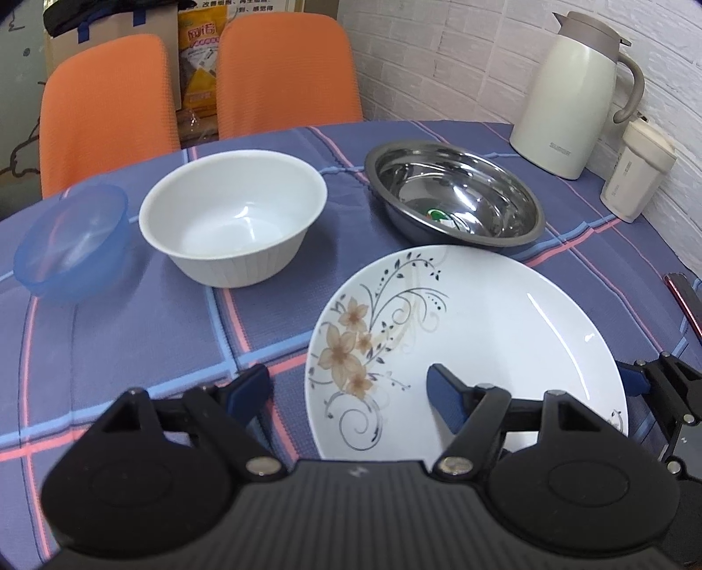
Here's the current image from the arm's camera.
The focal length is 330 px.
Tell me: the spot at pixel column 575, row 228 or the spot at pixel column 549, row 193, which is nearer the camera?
That would be the spot at pixel column 575, row 228.
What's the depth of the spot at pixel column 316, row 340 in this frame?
Somewhere near 140 mm.
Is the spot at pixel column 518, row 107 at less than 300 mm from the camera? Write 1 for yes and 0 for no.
0
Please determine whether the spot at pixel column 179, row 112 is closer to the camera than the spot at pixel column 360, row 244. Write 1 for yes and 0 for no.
0
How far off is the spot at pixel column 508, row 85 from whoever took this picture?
It's 517 mm away.
